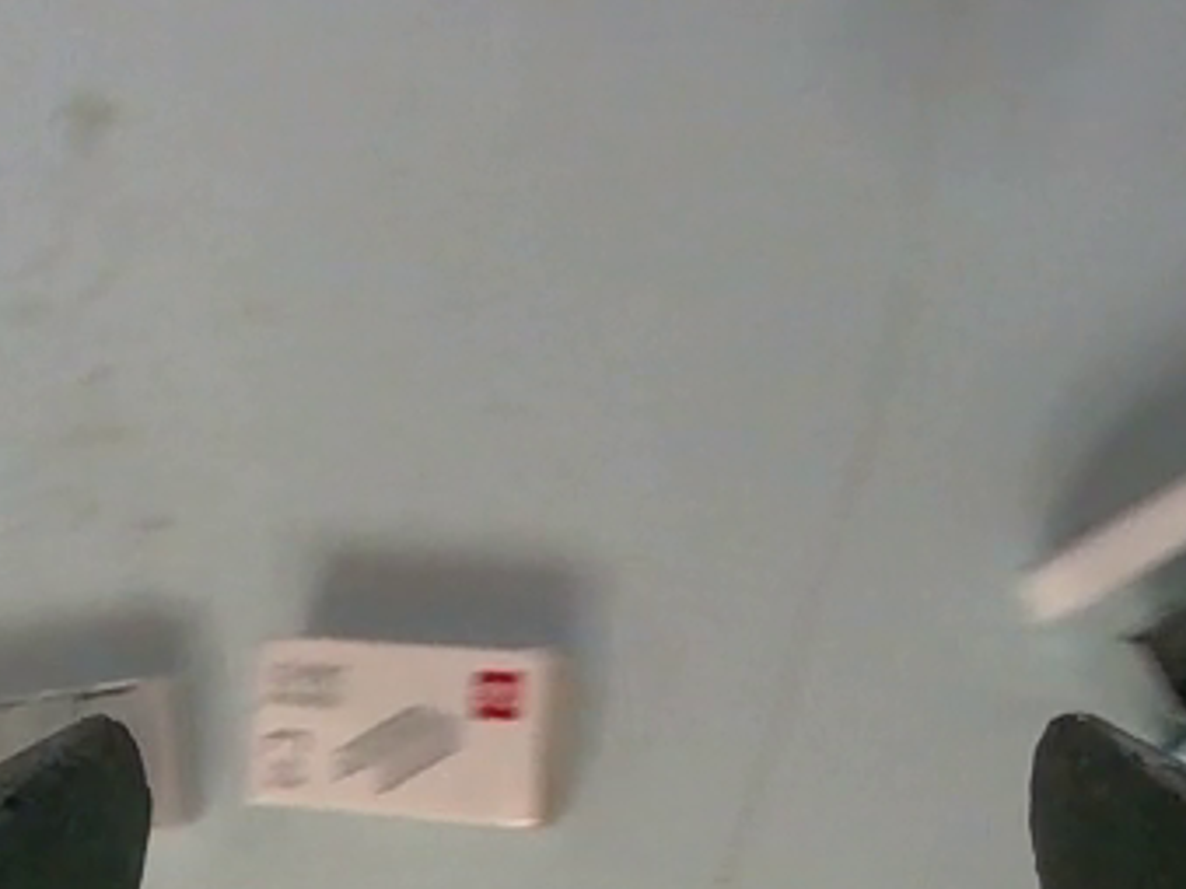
real length of the smooth white cardboard box:
5.6 cm.
width (the smooth white cardboard box):
3.0 cm.
the smooth white cardboard box distance to camera:
26.7 cm.
